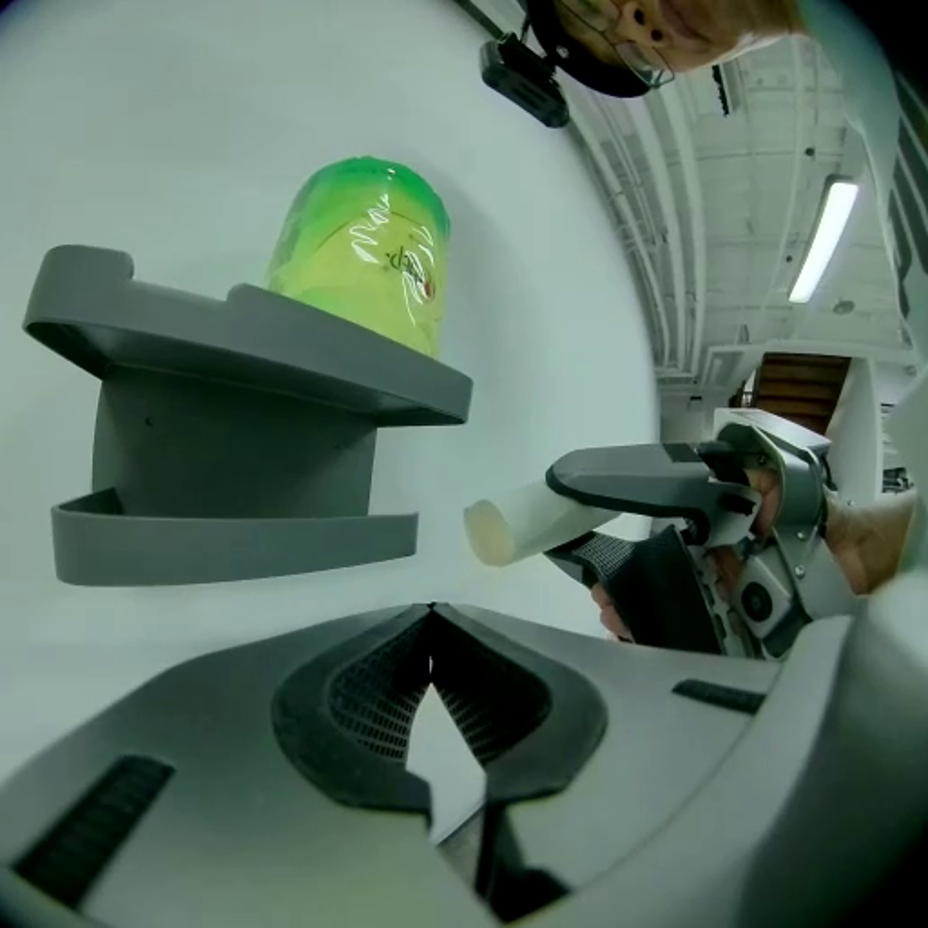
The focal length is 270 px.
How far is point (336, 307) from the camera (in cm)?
8.6
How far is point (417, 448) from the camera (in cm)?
22.6
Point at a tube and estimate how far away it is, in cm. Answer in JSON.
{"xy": [510, 528], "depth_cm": 12.0}
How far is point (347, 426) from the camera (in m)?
0.180
